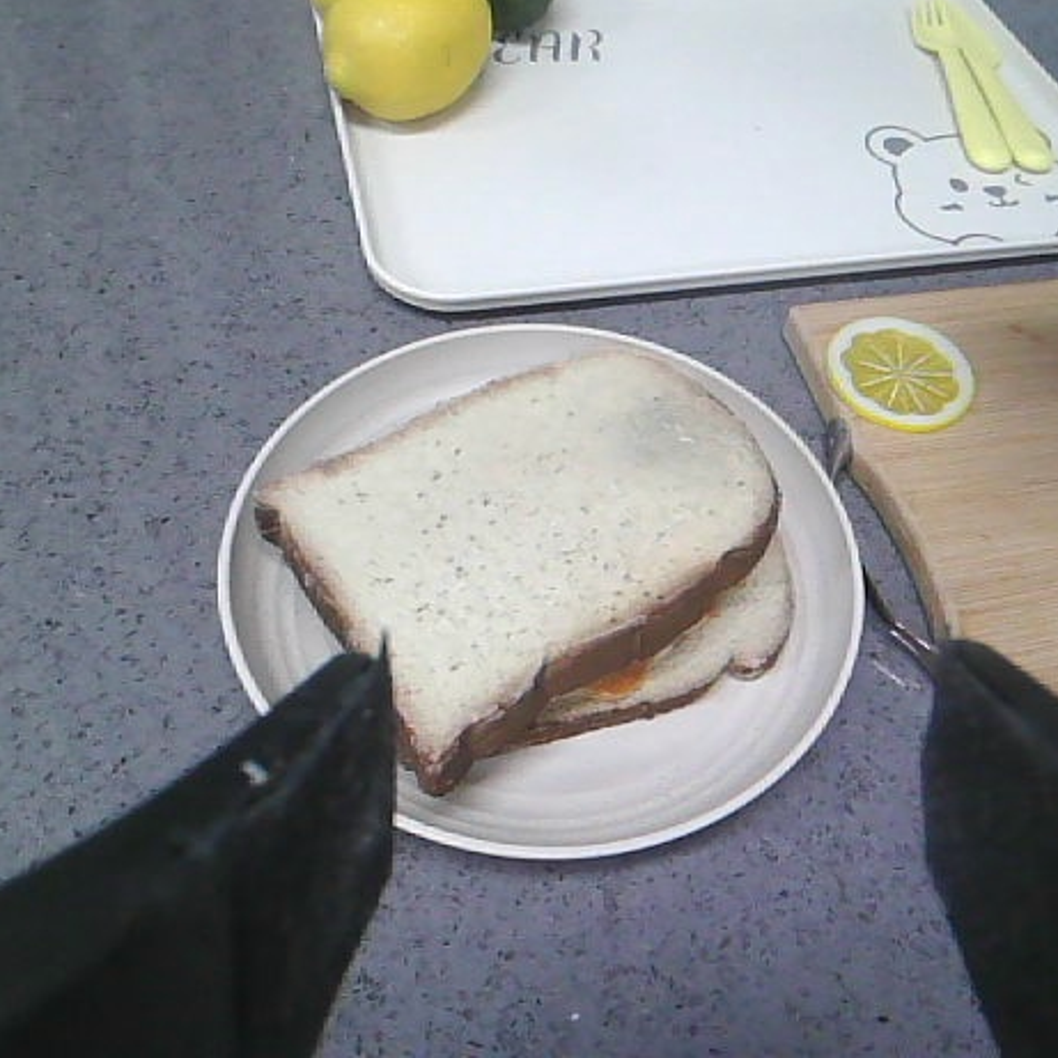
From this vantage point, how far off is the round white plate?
approx. 32.8 cm
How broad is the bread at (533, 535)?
approx. 13.8 cm
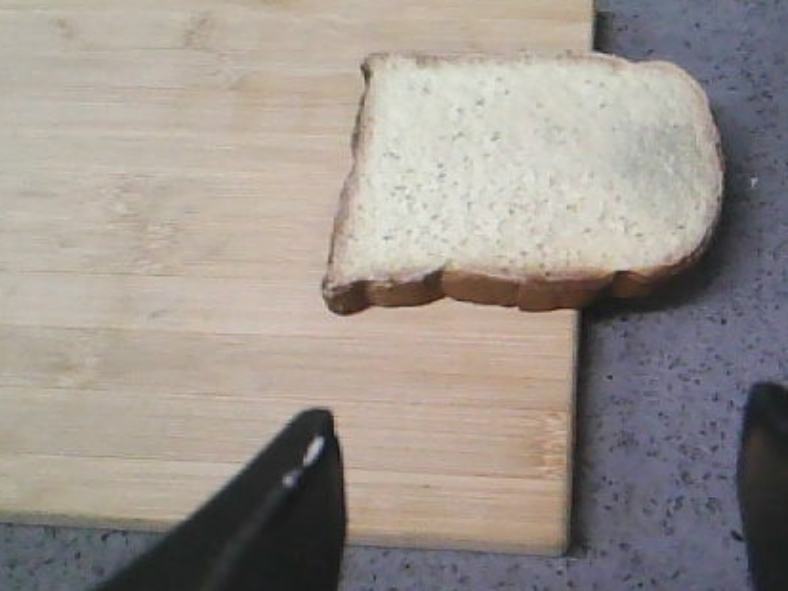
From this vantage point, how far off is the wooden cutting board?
approx. 38.0 cm
